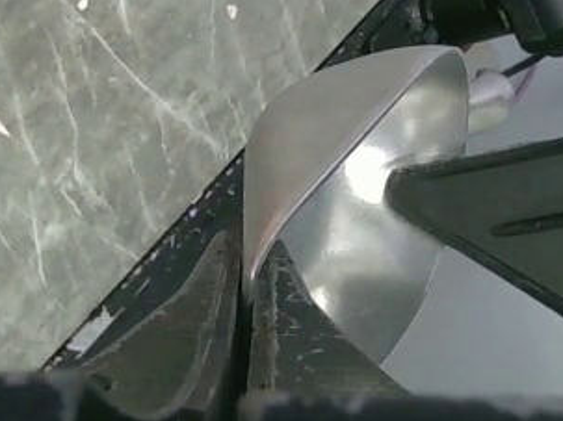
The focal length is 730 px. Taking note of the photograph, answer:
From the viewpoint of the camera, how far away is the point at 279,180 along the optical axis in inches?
5.62

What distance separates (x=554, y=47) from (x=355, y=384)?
501 millimetres

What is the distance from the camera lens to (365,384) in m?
0.079

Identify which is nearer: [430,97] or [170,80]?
[430,97]

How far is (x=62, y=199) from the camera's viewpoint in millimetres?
404

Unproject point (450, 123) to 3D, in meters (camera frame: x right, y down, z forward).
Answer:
(0.050, -0.026, 0.213)

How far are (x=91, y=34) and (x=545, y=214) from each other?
0.975ft

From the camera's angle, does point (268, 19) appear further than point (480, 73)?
No

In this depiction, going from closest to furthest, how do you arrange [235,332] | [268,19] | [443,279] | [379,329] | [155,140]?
[235,332] < [379,329] < [155,140] < [268,19] < [443,279]

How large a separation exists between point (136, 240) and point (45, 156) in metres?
0.073

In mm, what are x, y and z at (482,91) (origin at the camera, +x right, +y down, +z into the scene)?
(171, -102, 614)

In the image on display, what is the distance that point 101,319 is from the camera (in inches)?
16.32

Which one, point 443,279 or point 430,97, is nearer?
point 430,97

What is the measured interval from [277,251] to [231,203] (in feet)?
1.129

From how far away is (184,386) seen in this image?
76 mm

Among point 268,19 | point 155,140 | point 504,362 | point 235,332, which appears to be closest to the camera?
point 235,332

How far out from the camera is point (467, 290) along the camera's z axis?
24.32 inches

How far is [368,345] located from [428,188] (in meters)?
0.055

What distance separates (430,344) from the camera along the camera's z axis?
585 mm

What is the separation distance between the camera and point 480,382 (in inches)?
24.55

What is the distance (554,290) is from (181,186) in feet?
0.925

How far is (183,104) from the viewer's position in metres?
0.455

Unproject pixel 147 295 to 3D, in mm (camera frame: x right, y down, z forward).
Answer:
(-79, 50, 435)
